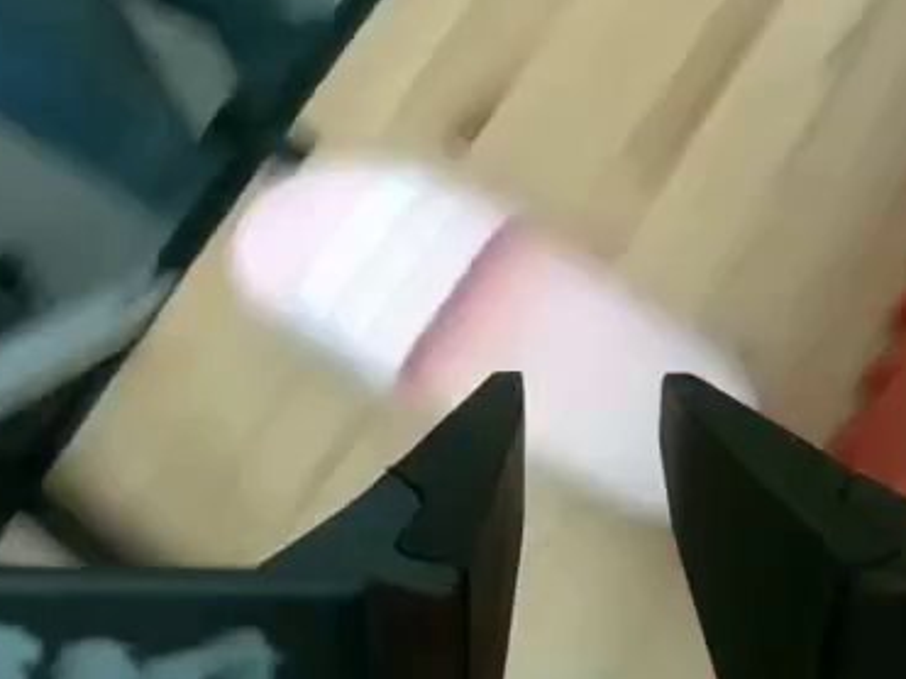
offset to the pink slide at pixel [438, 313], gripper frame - left 0.042 m, then down 0.074 m, then forward 0.199 m
